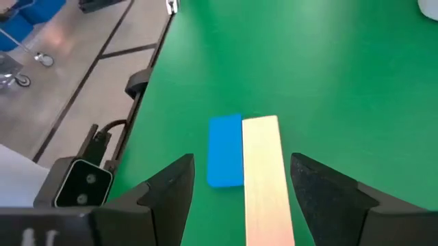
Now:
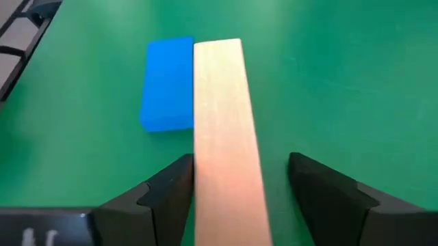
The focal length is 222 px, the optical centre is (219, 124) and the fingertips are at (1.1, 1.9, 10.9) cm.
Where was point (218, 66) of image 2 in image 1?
[260, 137]
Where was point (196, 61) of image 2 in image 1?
[244, 133]
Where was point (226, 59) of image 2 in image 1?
[266, 131]
